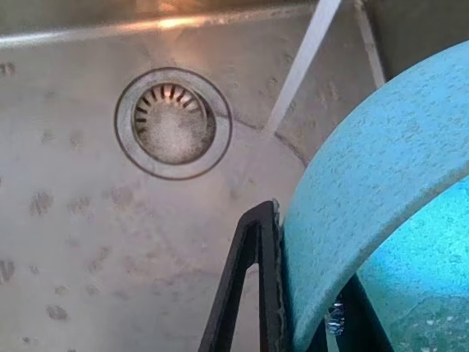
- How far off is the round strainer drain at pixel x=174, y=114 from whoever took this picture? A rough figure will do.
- Approx. 21 inches.
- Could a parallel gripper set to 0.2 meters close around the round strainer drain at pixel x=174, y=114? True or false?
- True.
